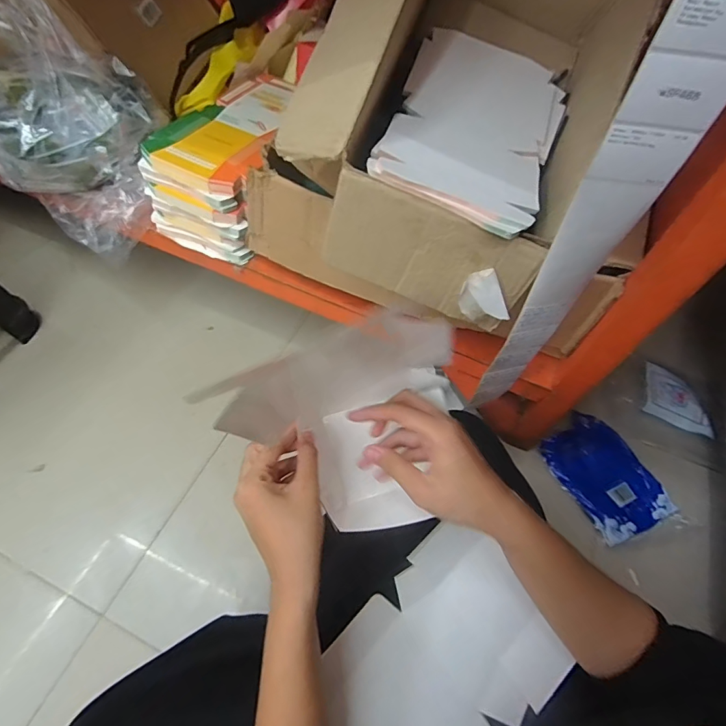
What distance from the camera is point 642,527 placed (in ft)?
2.283

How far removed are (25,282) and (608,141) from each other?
0.953 meters

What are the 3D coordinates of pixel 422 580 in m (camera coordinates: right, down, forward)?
(0.062, 0.229, 0.463)

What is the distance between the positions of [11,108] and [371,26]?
0.605 meters

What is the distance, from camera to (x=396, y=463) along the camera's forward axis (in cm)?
34.7

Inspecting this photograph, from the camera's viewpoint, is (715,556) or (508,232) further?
(715,556)

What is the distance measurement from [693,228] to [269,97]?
0.684m

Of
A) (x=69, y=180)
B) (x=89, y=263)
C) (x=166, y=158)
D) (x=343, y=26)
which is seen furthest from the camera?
(x=89, y=263)

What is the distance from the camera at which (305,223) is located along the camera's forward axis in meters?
0.568

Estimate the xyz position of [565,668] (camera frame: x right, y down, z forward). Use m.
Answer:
(0.197, 0.296, 0.430)

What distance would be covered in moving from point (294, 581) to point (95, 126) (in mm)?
766

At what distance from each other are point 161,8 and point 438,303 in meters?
0.783

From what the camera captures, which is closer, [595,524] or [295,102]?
[295,102]

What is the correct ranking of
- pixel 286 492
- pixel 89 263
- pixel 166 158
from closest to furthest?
pixel 286 492
pixel 166 158
pixel 89 263

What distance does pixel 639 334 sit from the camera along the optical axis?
47.0cm

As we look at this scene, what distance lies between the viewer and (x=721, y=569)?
2.112 ft

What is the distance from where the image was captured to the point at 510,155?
0.509 metres

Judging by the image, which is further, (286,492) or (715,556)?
(715,556)

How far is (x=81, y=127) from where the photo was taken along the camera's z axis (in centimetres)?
68.4

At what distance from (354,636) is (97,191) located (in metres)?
0.755

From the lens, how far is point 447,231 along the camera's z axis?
435 millimetres

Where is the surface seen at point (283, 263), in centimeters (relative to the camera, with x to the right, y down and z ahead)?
(-11.8, -14.7, 63.6)

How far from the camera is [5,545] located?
0.599m
